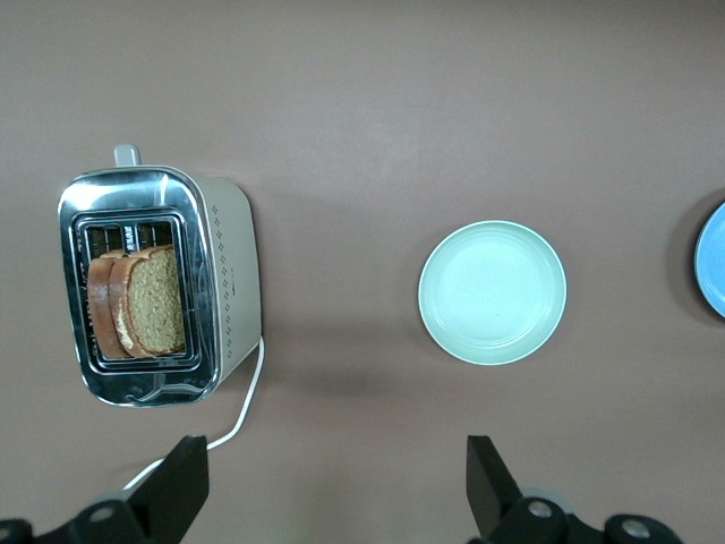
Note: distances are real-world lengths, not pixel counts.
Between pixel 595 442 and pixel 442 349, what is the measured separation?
266 millimetres

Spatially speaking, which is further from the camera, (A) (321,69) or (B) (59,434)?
(B) (59,434)

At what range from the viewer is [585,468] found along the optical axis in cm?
64.4

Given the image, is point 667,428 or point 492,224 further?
point 667,428

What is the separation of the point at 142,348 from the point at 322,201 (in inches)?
11.76

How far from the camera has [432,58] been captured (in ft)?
1.891

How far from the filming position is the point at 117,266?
0.402 m

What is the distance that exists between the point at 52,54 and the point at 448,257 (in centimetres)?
60.3

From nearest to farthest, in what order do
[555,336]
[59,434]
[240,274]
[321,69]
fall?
[240,274] < [321,69] < [555,336] < [59,434]

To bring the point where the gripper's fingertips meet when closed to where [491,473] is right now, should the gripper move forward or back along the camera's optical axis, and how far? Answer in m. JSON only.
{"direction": "back", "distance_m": 0.042}

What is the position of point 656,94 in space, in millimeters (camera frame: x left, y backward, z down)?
(-382, -573, -240)

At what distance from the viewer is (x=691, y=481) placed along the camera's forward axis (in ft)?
2.103

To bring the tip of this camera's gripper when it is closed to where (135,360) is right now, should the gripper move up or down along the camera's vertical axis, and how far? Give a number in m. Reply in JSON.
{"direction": "down", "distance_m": 0.025}

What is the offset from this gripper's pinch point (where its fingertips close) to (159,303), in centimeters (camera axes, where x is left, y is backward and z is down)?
(19.7, -27.5, -3.6)

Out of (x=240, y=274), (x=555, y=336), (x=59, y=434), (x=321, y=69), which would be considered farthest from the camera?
(x=59, y=434)

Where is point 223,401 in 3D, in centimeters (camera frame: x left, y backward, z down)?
(21.1, -64.9, 18.5)

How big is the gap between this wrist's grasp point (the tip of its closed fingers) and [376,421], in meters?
0.504

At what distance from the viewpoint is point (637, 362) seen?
62.1 cm

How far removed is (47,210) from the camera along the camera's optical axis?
0.619m

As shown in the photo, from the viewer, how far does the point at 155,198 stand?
427 mm

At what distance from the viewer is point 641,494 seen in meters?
0.646

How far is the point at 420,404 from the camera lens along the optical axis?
639 millimetres

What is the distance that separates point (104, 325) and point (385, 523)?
0.503 meters

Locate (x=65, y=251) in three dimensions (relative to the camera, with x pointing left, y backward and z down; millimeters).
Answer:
(304, -440, -26)

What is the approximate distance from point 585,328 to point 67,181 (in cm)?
75.9

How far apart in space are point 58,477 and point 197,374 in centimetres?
42.9

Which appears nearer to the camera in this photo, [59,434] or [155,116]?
[155,116]
